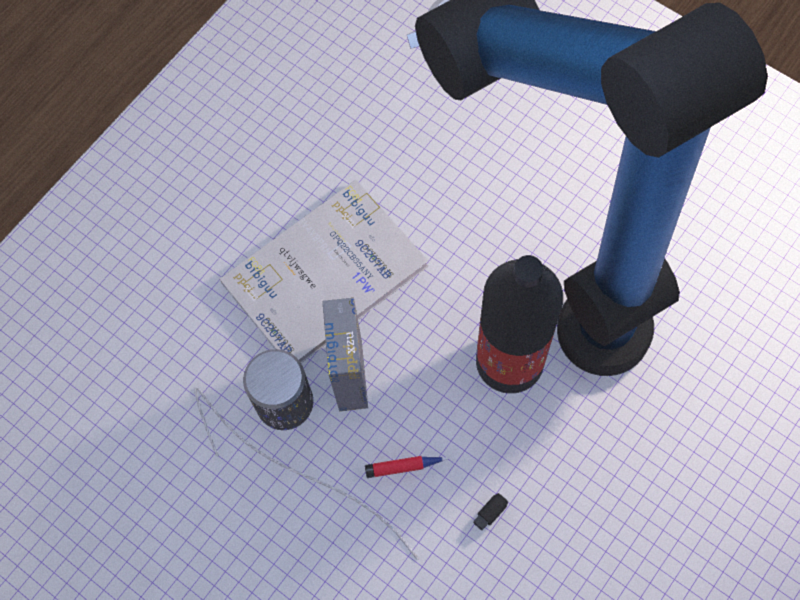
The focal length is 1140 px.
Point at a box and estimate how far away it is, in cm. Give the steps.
Position in the image: (345, 354)
Opposite edges: (327, 356), (362, 352)
Size in pixels = √((362 − 327)² + (356 − 352)²) = 35 px
Physical size ≈ 4.0 cm
Depth = focal length × physical size / size in pixels = 1140 × 4.0 / 35 = 130.3 cm
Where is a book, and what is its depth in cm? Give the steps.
Position in the image: (322, 269)
Opposite edges: (255, 324), (392, 220)
Size in pixels = √((392 − 255)² + (324 − 220)²) = 172 px
Physical size ≈ 22.8 cm
Depth = focal length × physical size / size in pixels = 1140 × 22.8 / 172 = 151.1 cm
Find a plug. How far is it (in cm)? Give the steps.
Position in the image: (491, 511)
Opposite edges: (477, 526), (503, 497)
Size in pixels = √((503 − 477)² + (526 − 497)²) = 39 px
Physical size ≈ 4.7 cm
Depth = focal length × physical size / size in pixels = 1140 × 4.7 / 39 = 137.4 cm
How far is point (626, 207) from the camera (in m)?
1.10
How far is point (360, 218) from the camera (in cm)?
151.8
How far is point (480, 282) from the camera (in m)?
1.50
